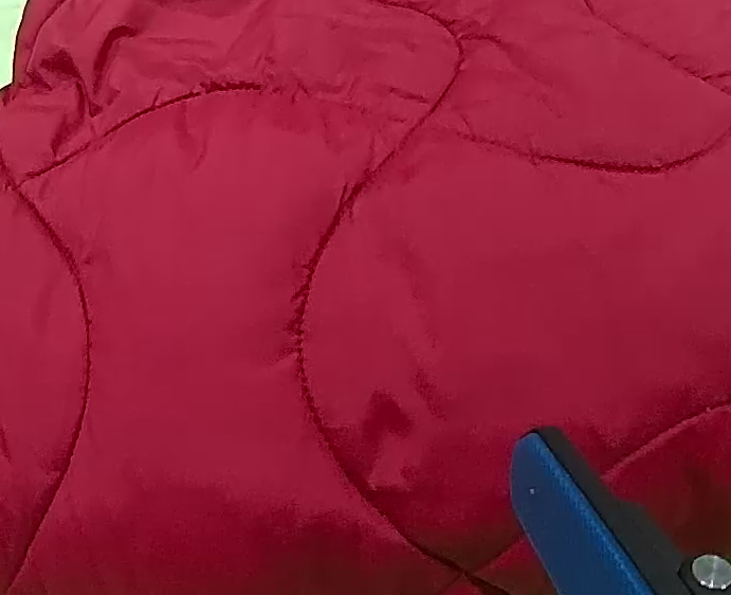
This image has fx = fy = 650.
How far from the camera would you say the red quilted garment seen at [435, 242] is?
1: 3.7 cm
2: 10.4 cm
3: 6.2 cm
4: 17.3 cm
4: 17.3 cm
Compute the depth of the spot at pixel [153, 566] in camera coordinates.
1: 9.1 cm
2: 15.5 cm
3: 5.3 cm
2: 15.5 cm
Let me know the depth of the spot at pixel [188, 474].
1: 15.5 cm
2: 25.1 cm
1: 15.5 cm
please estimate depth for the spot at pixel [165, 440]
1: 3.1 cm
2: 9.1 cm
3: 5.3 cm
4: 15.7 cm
4: 15.7 cm
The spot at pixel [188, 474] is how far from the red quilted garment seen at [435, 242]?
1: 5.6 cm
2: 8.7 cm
2: 8.7 cm
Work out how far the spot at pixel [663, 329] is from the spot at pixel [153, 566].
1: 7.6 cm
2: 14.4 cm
2: 14.4 cm
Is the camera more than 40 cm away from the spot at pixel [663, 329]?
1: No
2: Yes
1: No
